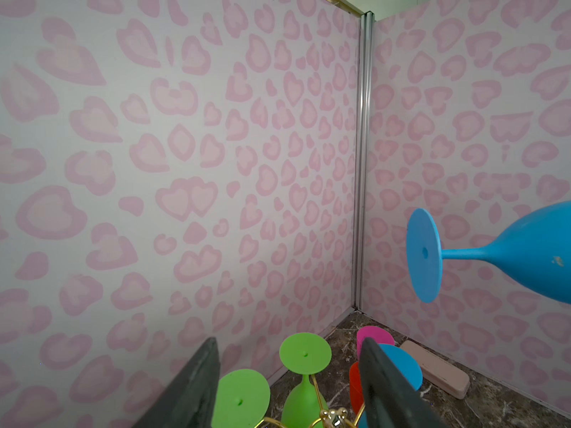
Q: Find which of point <444, 187> and point <60, 321> lies farther from the camera.
A: point <444, 187>
Q: distance from camera to point <153, 296>?
A: about 44.6 centimeters
Q: the depth at point <101, 388>?
A: about 40.5 centimeters
Q: What's the range from the camera to point <130, 185>?
A: about 40.2 centimeters
Q: I'd like the distance from the camera to point <444, 205>.
A: about 71.1 centimeters
Q: Estimate the camera's range to point <39, 92>.
A: about 31.8 centimeters
